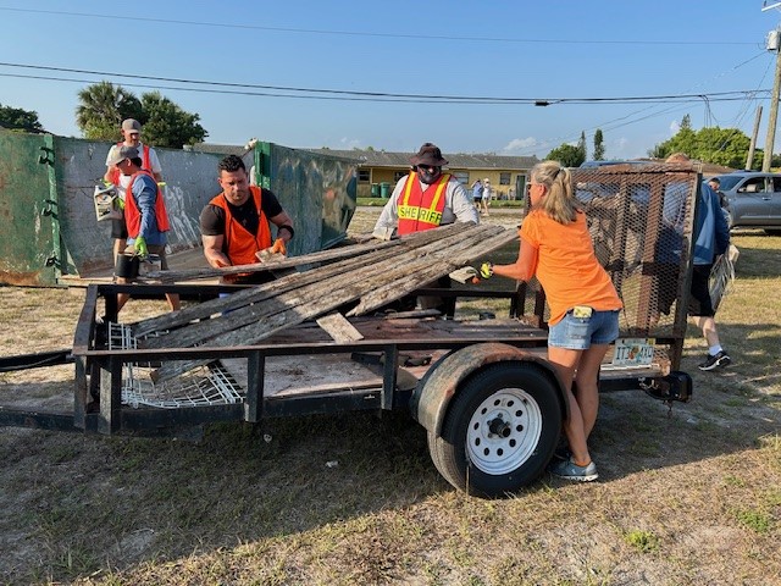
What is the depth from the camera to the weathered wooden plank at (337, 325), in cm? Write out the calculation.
Edge pixels: (316, 321), (363, 337)
Actual size across the line of sight ≈ 27.9 cm
Size in the image = √((363 − 316)² + (337 − 321)²) = 50 px
Focal length ≈ 630 px
Distance = focal length × actual size ÷ size in the image = 630 × 27.9 ÷ 50 = 351.5 cm
